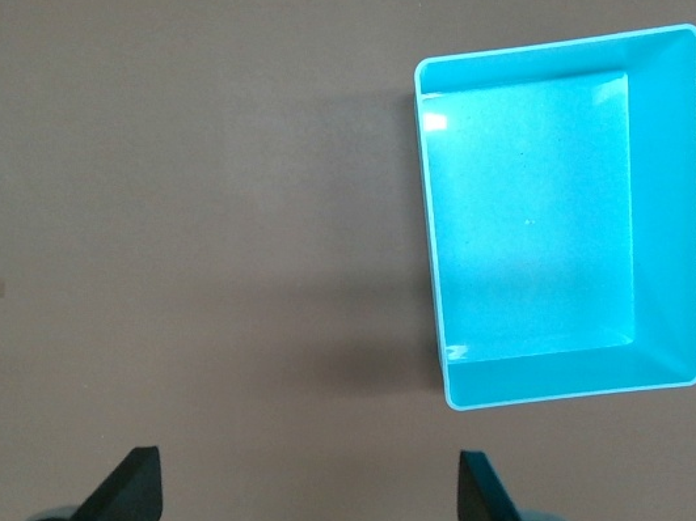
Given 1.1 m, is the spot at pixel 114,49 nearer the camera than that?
Yep

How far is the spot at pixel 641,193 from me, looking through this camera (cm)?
About 52.2 cm

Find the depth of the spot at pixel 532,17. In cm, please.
About 52.2 cm

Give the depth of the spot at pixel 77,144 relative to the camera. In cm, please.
About 54.9 cm

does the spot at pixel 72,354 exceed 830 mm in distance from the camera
Nope

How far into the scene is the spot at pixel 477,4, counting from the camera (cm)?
About 52.1 cm

